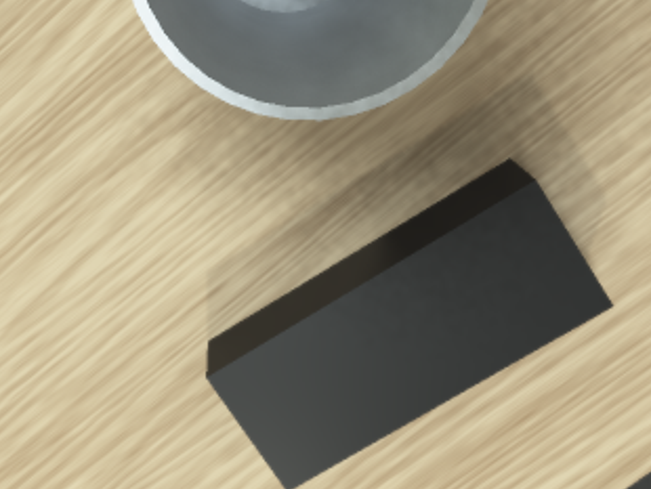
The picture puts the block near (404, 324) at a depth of 34.4 cm.
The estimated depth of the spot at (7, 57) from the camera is 33.4 cm.
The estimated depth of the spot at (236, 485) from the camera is 39.2 cm.
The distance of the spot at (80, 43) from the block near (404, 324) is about 14.4 cm.
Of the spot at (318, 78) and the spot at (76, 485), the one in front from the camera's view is the spot at (318, 78).
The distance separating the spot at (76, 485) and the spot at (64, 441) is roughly 1.9 cm.
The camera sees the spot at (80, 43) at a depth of 33.5 cm.
